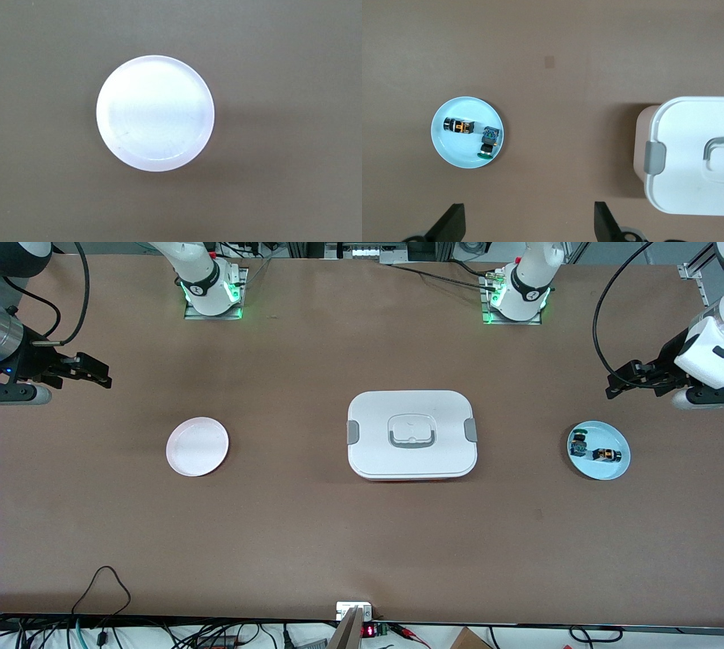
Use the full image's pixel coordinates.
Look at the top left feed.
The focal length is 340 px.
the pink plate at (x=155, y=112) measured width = 19 centimeters
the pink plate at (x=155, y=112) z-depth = 55 centimeters
